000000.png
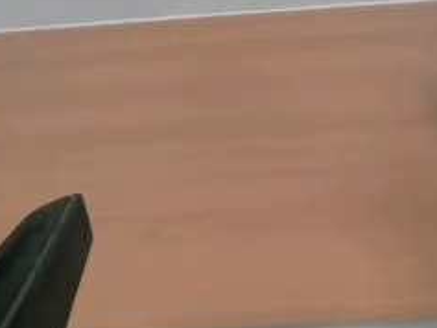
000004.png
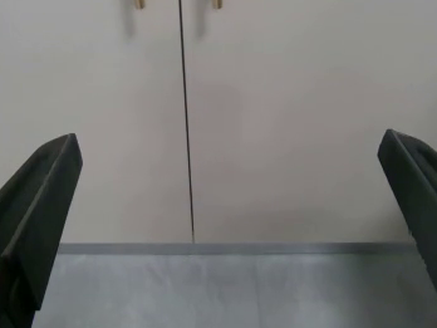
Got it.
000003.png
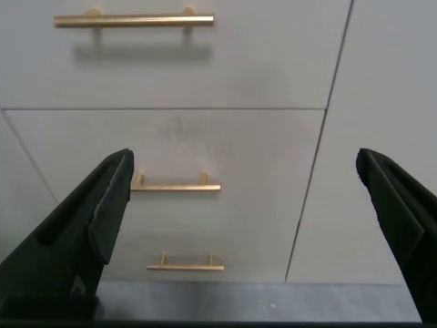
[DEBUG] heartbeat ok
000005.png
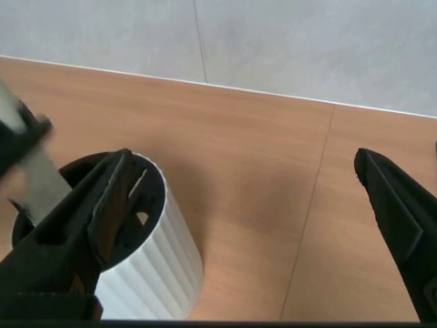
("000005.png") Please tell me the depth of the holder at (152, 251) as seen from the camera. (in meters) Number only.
0.277
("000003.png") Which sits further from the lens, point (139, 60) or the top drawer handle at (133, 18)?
point (139, 60)
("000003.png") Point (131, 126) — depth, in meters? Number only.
0.377
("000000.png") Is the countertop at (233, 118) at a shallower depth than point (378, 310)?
No
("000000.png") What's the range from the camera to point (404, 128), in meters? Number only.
0.576
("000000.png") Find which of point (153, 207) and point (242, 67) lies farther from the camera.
point (242, 67)
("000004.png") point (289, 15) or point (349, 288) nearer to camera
point (289, 15)
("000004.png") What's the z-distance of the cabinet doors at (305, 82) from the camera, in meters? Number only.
0.506
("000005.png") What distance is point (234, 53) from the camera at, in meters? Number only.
0.627
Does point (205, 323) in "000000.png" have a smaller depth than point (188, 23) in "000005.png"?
Yes
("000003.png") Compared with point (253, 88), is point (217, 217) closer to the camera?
No
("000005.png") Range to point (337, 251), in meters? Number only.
0.443
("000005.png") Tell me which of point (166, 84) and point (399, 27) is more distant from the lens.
point (166, 84)
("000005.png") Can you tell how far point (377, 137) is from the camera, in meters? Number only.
0.560
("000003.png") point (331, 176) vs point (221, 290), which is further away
point (221, 290)
